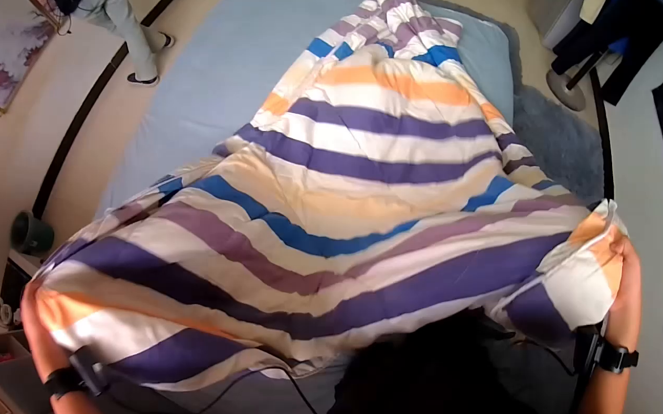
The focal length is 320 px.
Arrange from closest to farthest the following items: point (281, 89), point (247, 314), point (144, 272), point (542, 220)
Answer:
1. point (542, 220)
2. point (144, 272)
3. point (247, 314)
4. point (281, 89)

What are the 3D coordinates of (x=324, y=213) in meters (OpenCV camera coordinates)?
(-0.022, 0.019, 0.969)

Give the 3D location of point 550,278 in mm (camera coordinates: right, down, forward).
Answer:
(282, 77, 338)

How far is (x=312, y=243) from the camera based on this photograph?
0.943m

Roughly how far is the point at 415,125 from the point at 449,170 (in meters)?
0.186

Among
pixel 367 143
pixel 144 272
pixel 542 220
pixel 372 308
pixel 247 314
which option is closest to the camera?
pixel 542 220

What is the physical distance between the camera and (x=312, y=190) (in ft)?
3.325

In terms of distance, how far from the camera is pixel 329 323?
0.649 meters

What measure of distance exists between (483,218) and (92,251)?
711 millimetres

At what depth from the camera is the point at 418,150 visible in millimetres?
1004

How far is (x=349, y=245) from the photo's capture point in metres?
0.899

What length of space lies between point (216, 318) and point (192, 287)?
0.089m

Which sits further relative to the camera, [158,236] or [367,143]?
[367,143]

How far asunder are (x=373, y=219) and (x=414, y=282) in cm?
41.8

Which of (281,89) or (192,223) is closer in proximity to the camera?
(192,223)

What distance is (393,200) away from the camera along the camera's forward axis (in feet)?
3.218

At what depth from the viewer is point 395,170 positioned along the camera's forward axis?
3.335 ft

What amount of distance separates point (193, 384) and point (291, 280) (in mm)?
414

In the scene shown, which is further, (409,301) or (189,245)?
(189,245)

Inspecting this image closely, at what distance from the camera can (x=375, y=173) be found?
3.368 ft

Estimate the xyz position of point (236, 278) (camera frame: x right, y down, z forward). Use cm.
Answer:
(-22.0, 16.1, 71.1)

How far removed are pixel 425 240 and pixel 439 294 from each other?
21.0 centimetres

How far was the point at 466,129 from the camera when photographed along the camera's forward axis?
39.22 inches
